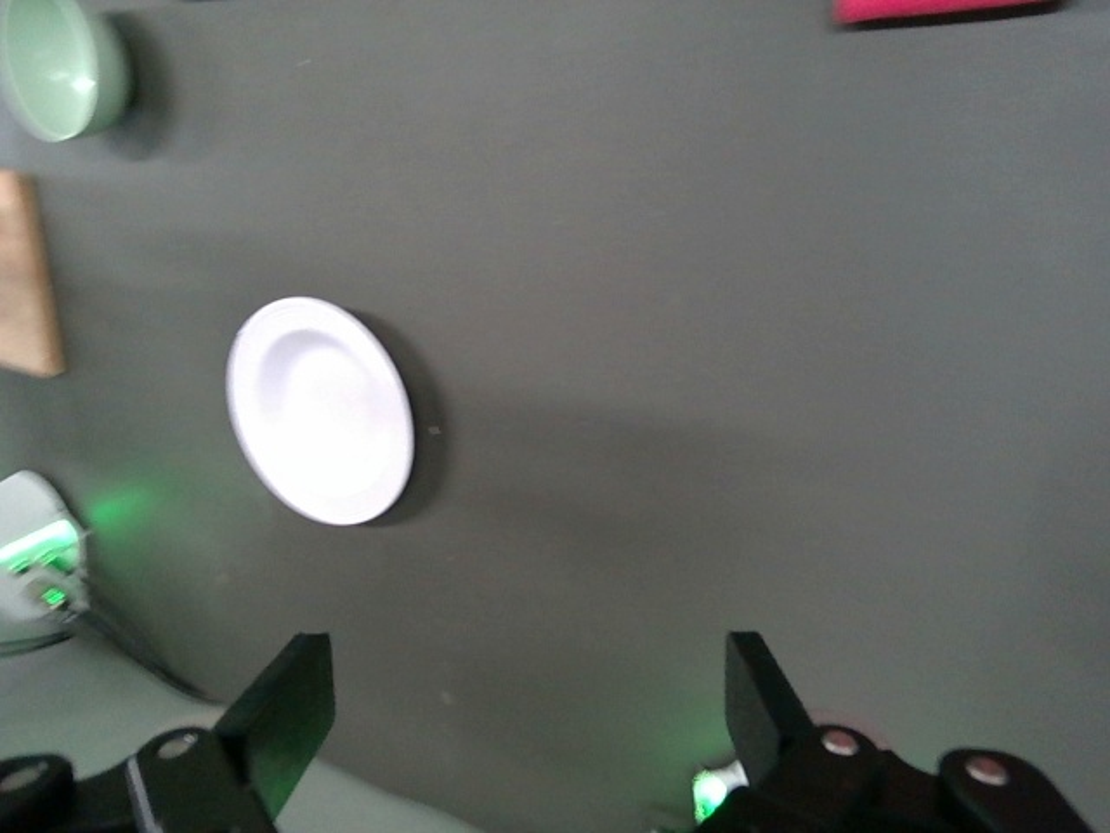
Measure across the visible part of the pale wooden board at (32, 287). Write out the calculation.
Physical span ≈ 23.6 cm
Edge pixels: (32, 184), (32, 373)
Apparent span = 373 - 184 = 189 px
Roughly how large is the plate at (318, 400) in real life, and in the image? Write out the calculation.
Physical span ≈ 21.9 cm
Edge pixels: (272, 305), (369, 519)
Apparent span = √((369 - 272)² + (519 - 305)²) = 235 px
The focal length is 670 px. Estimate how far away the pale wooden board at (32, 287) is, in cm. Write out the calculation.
Distance = focal length · physical span / apparent span = 670 · 23.6 / 189 = 83.7 cm
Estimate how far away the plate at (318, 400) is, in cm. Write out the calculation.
Distance = focal length · physical span / apparent span = 670 · 21.9 / 235 = 62.4 cm
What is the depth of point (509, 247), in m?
0.53
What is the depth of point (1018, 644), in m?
0.46
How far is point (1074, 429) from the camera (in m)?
0.41
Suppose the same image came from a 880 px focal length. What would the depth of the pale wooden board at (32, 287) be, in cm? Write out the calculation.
Distance = focal length · physical span / apparent span = 880 · 23.6 / 189 = 109.9 cm
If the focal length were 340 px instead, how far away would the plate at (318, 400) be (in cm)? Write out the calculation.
Distance = focal length · physical span / apparent span = 340 · 21.9 / 235 = 31.7 cm
